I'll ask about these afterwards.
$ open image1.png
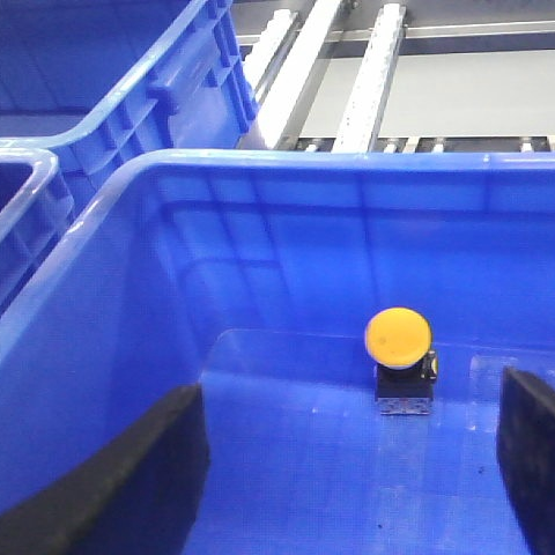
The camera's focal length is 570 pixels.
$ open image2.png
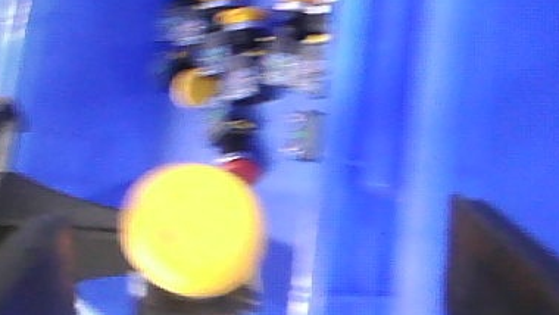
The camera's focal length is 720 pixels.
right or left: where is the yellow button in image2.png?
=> Left
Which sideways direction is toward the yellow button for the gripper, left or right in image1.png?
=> Right
